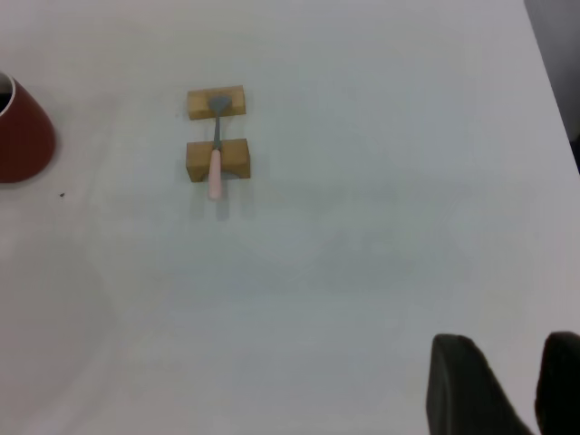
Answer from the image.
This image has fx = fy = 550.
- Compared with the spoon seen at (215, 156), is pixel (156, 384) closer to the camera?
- Yep
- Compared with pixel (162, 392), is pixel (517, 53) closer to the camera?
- Nope
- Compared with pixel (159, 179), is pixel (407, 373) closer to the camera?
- Yep
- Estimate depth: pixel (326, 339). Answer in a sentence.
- Pixel (326, 339) sits about 506mm away.
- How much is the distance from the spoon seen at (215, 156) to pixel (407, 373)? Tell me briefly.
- Approximately 283mm.
